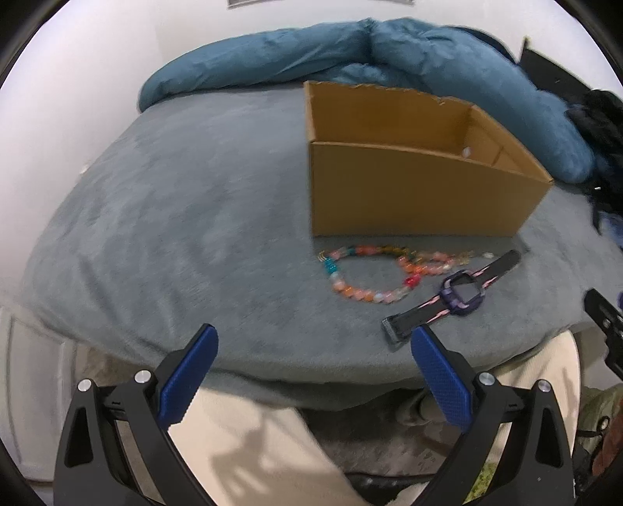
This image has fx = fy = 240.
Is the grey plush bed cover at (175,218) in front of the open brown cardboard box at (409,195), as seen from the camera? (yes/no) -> no
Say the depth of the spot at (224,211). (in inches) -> Around 11.2 in.
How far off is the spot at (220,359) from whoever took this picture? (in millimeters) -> It's 190 mm away.
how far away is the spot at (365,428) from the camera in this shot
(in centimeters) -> Looks like 56.8 cm.
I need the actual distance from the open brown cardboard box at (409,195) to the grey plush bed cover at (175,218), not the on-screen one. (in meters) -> Around 0.278 m, point to point.
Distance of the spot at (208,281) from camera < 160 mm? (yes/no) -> no
